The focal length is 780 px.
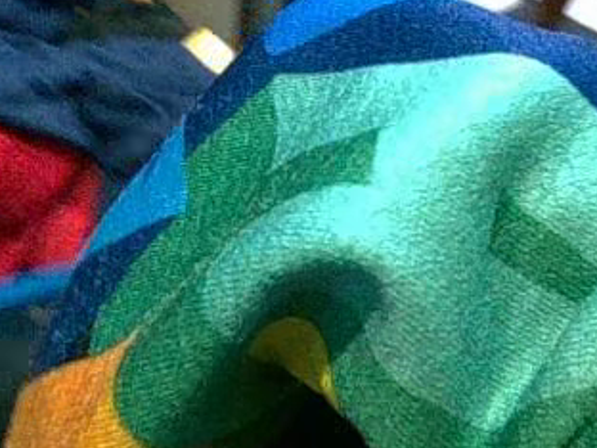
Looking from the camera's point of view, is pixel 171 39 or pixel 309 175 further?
pixel 171 39

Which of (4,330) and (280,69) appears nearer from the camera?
(280,69)

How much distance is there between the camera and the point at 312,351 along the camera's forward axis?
2.59 inches

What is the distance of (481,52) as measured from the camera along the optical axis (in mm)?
67

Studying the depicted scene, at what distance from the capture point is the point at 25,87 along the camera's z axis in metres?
0.463

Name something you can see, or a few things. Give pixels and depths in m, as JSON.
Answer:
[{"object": "rainbow-coloured cloth", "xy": [435, 253], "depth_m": 0.062}]

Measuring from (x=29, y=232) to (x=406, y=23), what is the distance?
0.429 meters

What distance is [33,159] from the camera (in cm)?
46.0

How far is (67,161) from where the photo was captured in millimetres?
474

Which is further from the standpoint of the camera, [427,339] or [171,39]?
[171,39]

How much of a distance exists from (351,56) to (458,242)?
0.070ft

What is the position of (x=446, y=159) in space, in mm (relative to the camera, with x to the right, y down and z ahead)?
(12, -5, 63)

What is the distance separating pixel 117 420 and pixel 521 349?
0.036 metres

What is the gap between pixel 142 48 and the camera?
1.692 ft

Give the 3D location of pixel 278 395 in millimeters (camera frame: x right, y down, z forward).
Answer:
(-2, 15, 73)

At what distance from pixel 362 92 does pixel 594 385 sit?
0.104 feet

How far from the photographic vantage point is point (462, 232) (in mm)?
63

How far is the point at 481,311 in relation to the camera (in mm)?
64
